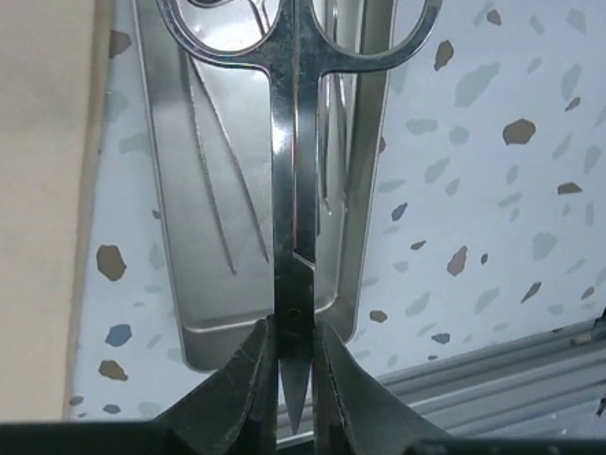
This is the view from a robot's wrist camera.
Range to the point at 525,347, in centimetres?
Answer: The camera is 38.9 cm from the point at 525,347.
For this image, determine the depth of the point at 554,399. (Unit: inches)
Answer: The point at 554,399 sits about 17.1 in away.
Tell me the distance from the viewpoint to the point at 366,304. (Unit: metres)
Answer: Maybe 0.309 m.
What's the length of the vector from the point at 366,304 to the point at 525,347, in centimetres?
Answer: My estimate is 15.6 cm.
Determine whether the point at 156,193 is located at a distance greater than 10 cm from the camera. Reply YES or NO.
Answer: YES
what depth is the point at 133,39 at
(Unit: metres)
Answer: Close to 0.197 m.
